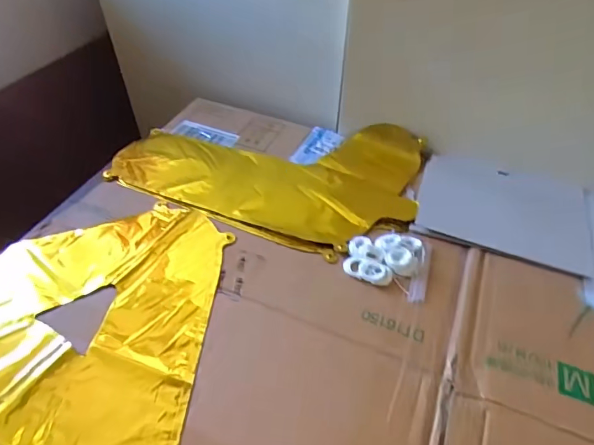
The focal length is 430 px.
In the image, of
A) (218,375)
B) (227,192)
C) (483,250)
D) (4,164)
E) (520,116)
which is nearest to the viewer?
(218,375)

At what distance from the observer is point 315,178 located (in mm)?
578

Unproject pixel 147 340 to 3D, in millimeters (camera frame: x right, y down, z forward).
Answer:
(-142, 112, 410)

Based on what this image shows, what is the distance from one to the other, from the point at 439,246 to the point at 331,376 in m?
0.202

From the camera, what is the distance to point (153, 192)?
21.75 inches

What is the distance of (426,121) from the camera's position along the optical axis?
2.506 feet

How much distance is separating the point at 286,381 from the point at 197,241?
0.614 feet

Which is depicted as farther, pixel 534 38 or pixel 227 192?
pixel 534 38

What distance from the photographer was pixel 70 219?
0.529m

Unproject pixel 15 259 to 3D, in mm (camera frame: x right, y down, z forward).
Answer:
(-313, 41, 478)

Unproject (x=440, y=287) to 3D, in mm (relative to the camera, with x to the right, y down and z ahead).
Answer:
(155, 70, 464)

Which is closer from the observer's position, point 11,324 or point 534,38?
point 11,324

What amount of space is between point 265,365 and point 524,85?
57.8 cm

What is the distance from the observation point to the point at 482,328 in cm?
43.2

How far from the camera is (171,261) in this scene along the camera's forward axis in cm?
47.1

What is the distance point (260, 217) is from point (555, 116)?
46.8 centimetres

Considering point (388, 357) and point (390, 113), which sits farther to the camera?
point (390, 113)

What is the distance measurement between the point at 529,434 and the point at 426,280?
16.6cm

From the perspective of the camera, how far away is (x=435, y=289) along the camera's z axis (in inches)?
18.19

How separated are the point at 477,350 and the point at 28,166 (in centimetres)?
100.3

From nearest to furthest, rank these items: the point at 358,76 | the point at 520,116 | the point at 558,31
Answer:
the point at 558,31 < the point at 520,116 < the point at 358,76

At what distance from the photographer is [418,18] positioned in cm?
72.0

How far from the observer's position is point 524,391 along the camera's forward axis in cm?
38.7
